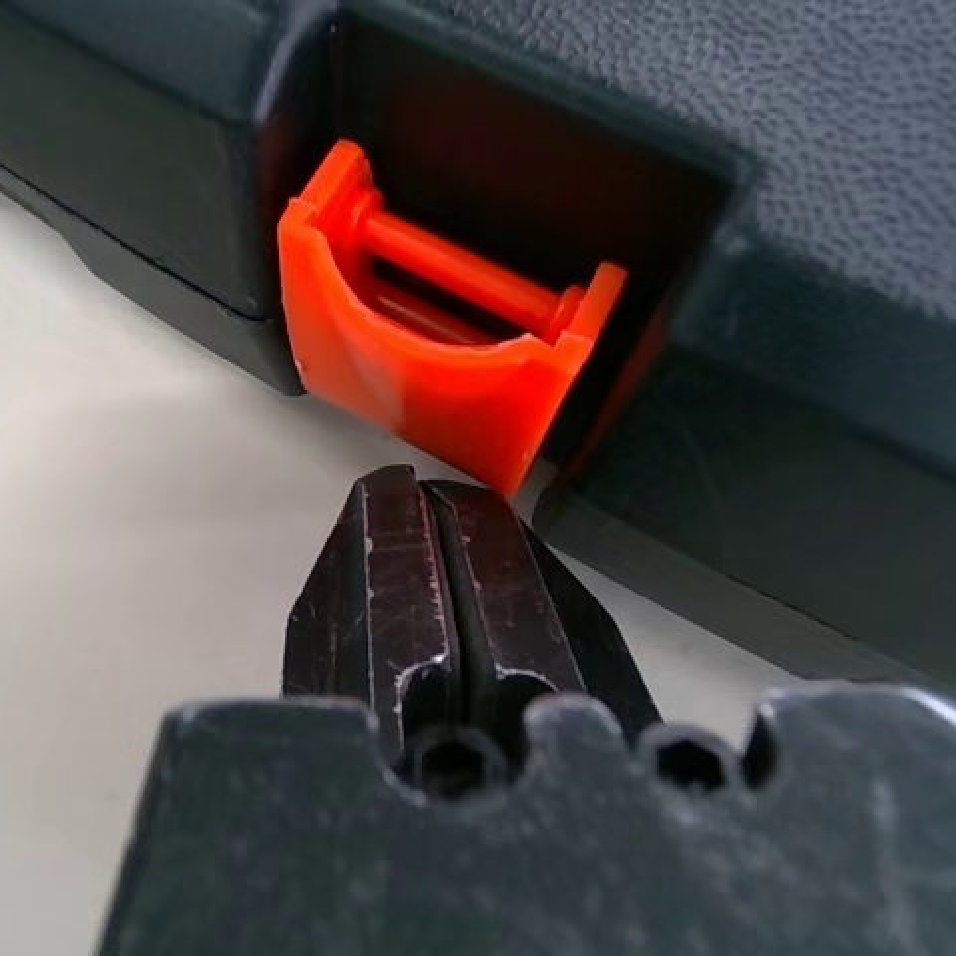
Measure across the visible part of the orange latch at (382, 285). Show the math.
Real size ~ 2.6 cm
Edge pixels: (279, 231), (569, 384)
Apparent size = sqrt((569 - 279)**2 + (384 - 231)**2) = 328 px
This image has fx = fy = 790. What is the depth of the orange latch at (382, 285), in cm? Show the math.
Distance = focal length * real size / apparent size = 790 * 2.6 / 328 = 6.3 cm
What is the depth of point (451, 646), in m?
0.063
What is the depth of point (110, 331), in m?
0.120
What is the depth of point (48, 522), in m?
0.109
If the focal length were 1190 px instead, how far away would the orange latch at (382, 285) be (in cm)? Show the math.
Distance = focal length * real size / apparent size = 1190 * 2.6 / 328 = 9.4 cm
